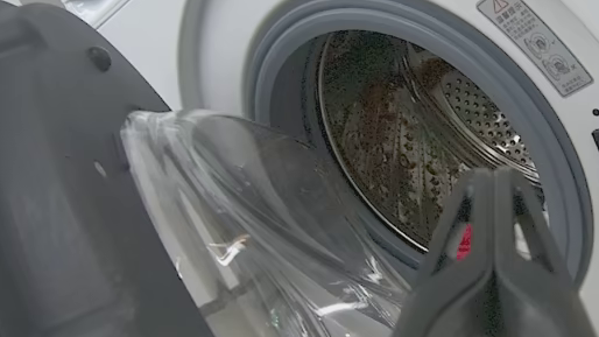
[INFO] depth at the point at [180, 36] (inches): 21
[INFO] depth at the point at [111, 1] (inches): 23
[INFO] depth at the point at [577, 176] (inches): 14
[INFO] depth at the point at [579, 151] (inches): 14
